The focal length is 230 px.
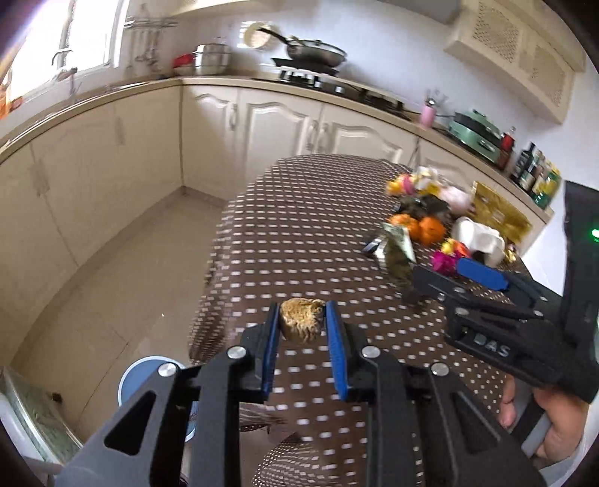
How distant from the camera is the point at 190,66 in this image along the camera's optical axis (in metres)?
1.091

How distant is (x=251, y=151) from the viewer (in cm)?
104.7

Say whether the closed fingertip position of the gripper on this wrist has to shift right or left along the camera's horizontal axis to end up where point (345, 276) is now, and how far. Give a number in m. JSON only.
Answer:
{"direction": "right", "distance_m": 0.039}

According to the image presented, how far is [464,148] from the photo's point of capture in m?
0.789

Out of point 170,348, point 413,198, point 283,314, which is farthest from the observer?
point 170,348

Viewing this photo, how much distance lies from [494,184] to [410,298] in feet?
3.127

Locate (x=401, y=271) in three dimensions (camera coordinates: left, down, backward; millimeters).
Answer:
(-97, 20, -208)

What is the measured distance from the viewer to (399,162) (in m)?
0.841

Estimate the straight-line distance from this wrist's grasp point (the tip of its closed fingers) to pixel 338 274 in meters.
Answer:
0.080

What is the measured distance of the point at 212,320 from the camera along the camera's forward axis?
0.213m

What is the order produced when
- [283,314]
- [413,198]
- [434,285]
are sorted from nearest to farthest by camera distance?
1. [283,314]
2. [434,285]
3. [413,198]

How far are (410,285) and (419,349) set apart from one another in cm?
6.1

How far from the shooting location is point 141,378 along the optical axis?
446mm

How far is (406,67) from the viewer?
3.039ft

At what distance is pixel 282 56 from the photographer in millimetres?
1105

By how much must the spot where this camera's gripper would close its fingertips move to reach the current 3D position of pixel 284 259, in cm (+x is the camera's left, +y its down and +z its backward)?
(1.5, -2.7, -7.3)

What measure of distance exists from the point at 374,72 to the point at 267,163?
0.869 meters

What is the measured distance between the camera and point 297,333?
0.352 ft

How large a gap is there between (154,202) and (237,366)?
1.408 meters

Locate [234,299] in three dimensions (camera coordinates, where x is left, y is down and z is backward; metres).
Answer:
(0.051, 0.037, -0.169)

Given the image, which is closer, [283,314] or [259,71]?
[283,314]

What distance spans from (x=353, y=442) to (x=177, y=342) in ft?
2.799

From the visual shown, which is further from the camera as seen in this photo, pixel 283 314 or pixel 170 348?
pixel 170 348

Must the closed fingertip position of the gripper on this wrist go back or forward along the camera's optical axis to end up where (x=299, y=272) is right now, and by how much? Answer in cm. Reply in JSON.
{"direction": "forward", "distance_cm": 6.4}

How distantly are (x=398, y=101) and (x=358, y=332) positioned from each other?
47.65 inches

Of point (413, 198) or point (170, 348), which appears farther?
point (170, 348)

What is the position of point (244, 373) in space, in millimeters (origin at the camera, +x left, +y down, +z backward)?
(20, 43, -71)
